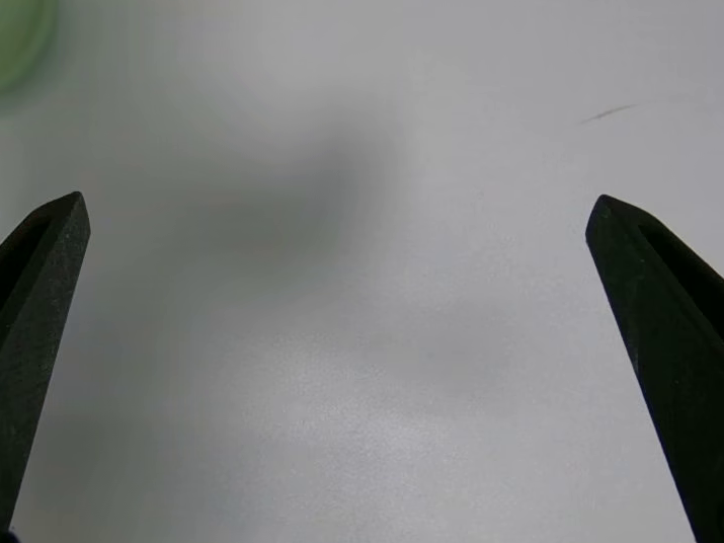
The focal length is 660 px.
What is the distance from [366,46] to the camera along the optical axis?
0.233m

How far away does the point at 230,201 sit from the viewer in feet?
0.747

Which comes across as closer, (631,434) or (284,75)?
(284,75)

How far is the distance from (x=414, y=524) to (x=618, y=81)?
0.177 metres

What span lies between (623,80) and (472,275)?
0.090 m

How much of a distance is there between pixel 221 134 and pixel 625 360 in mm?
168

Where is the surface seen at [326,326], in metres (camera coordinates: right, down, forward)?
(-0.013, 0.019, 0.235)

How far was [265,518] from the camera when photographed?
23.5 centimetres

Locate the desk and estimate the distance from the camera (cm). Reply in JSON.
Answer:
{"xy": [435, 28], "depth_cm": 23.7}

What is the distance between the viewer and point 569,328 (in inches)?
9.85

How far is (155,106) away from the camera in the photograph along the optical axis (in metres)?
0.222

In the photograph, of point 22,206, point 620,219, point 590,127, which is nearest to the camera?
point 620,219

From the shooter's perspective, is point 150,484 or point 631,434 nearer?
point 150,484

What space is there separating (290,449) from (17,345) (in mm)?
163

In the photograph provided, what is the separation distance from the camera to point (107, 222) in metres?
0.221

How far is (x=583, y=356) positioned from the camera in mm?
252

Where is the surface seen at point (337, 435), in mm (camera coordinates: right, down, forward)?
(-10, 58, 238)

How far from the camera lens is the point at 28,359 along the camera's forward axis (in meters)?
0.087
